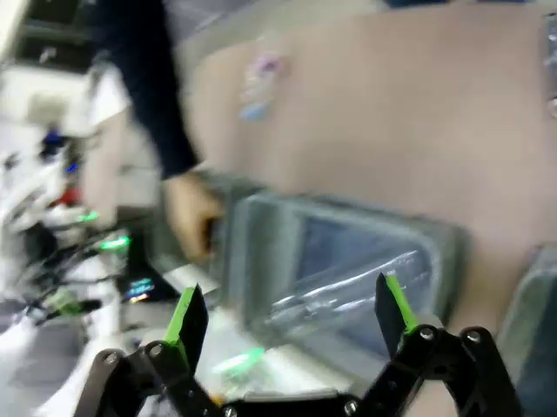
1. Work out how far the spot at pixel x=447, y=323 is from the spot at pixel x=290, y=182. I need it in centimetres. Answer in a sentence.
In the real scene, the spot at pixel x=447, y=323 and the spot at pixel x=290, y=182 are separated by 34 centimetres, point to point.
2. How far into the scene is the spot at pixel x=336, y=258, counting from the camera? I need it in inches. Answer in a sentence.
In camera coordinates, the spot at pixel x=336, y=258 has a depth of 18 inches.
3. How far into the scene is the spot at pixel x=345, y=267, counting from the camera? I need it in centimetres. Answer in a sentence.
The distance from the camera to the spot at pixel x=345, y=267 is 44 centimetres.
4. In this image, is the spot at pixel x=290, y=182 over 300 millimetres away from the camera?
yep
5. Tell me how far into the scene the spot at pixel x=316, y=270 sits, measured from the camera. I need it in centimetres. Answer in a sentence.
From where the picture was taken, the spot at pixel x=316, y=270 is about 48 centimetres away.
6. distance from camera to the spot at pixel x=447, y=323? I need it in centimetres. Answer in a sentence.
Seen from the camera, the spot at pixel x=447, y=323 lies at a depth of 33 centimetres.
